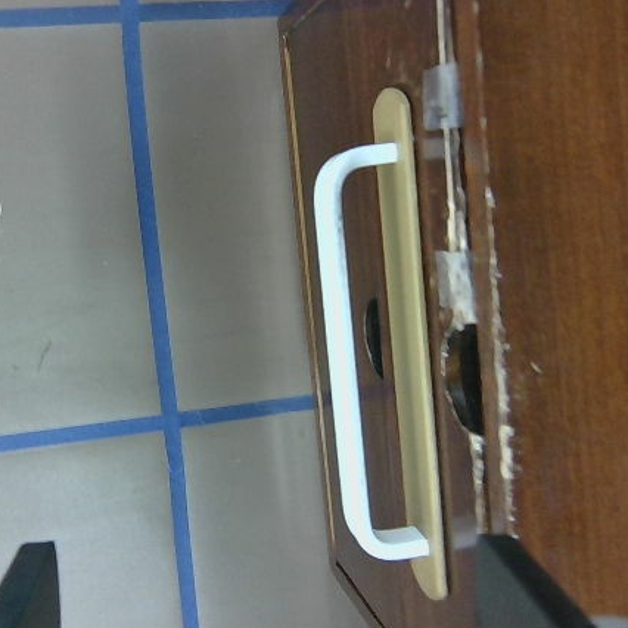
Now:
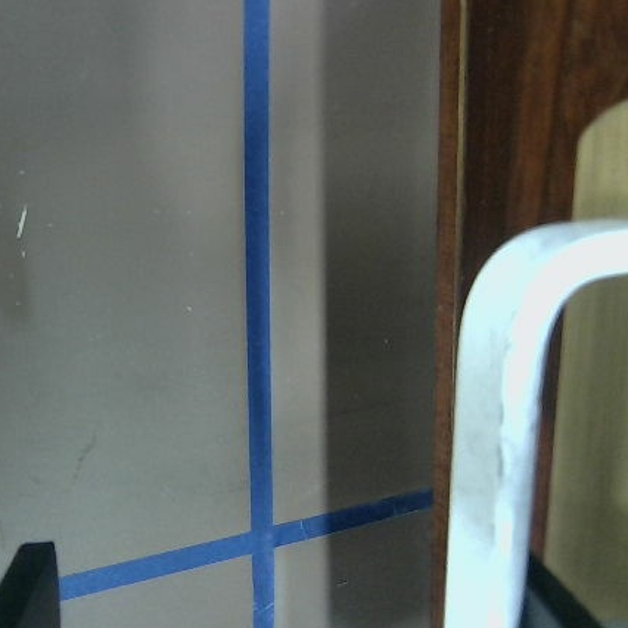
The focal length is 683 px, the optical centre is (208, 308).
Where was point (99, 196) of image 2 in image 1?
[44, 197]
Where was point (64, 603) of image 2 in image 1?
[39, 449]
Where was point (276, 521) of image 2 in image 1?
[179, 409]
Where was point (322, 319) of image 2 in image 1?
[199, 270]
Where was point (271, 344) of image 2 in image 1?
[164, 287]
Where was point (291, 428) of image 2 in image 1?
[184, 344]
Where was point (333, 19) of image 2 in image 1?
[187, 81]
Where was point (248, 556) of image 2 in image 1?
[161, 431]
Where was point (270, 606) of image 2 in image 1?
[180, 469]
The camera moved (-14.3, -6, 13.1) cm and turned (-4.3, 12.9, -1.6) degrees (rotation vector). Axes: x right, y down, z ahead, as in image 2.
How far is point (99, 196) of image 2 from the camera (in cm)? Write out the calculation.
In image 1: (44, 197)
Lens distortion: small
Without the rotation = (44, 197) rotated by (4.3, -12.9, 1.6) degrees = (-131, 124)
Disparity in x = -131 - 99 = -230 px
Pixels from centre = -131 - 208 = -339 px
Depth = (focal length * move right - pixels from centre * move ahead) / disparity = (683 * (-14.3) - (-339) * 13.1) / (-230) = (-9766.9 - (-4440.9)) / (-230) = -5326 / (-230) = 23.2 cm
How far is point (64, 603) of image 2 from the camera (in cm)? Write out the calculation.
In image 1: (39, 449)
Lens distortion: small
Without the rotation = (39, 449) rotated by (4.3, -12.9, 1.6) degrees = (-137, 399)
Disparity in y = 399 - 603 = -204 px
Pixels from centre = 399 - 308 = 91 px
Depth = (focal length * move down - pixels from centre * move ahead) / disparity = (683 * (-6) - 91 * 13.1) / (-204) = (-4098 - 1192.1) / (-204) = -5290.1 / (-204) = 25.9 cm
